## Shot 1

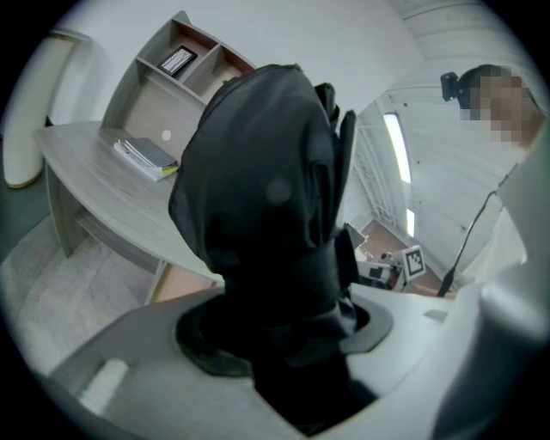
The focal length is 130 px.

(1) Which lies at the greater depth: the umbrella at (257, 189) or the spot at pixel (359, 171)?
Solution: The spot at pixel (359, 171)
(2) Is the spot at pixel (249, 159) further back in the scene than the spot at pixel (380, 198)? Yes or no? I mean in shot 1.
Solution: No
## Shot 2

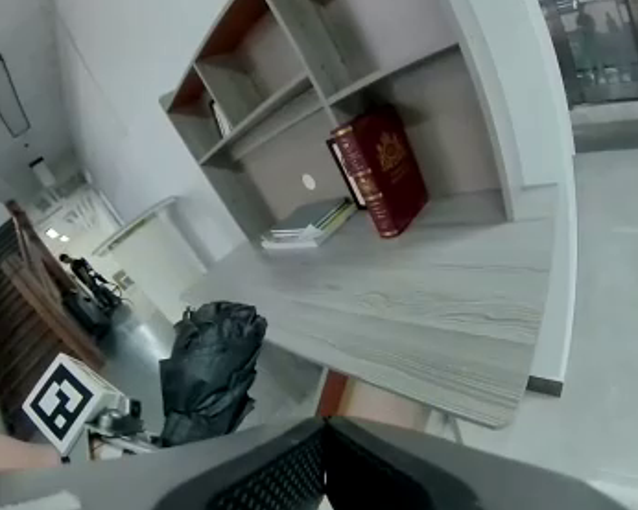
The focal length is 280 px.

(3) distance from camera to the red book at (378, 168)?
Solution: About 495 millimeters
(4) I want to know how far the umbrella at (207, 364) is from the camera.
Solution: About 238 millimeters
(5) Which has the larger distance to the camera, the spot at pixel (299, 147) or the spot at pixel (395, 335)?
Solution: The spot at pixel (299, 147)
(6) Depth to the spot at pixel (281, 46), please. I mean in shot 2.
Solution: About 604 millimeters
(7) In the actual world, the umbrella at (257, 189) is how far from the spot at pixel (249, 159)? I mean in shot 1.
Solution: About 18 millimeters
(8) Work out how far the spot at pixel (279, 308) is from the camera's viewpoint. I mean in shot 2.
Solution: About 520 millimeters
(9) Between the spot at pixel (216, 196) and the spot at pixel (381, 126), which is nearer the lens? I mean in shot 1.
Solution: The spot at pixel (216, 196)
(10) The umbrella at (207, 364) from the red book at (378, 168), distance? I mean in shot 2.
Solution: About 424 millimeters
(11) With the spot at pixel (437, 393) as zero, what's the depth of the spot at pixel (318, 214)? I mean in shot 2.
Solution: About 540 millimeters
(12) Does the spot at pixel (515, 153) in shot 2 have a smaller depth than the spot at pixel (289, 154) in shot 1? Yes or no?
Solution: No
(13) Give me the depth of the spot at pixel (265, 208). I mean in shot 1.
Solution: About 72 millimeters
